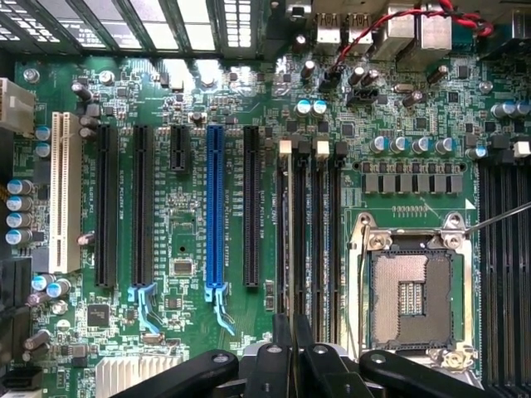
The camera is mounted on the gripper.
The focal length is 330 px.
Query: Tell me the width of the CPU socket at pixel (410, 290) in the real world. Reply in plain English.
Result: A grasp on the CPU socket at pixel (410, 290) requires a jaw opening of about 5 cm.
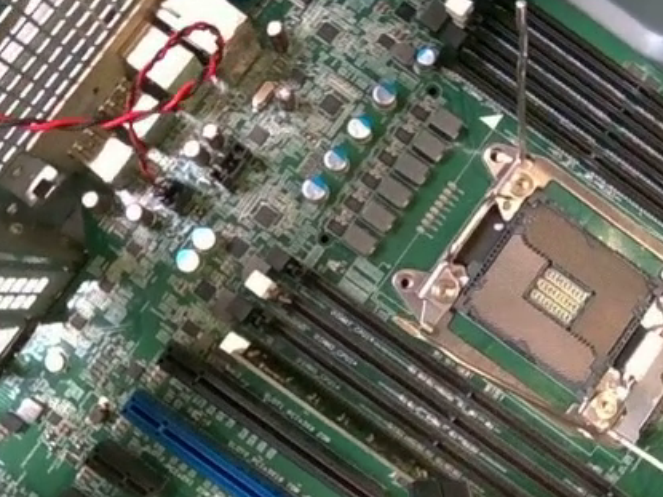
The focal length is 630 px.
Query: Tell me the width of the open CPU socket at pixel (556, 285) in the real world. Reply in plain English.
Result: A grasp on the open CPU socket at pixel (556, 285) requires a jaw opening of about 6 cm.
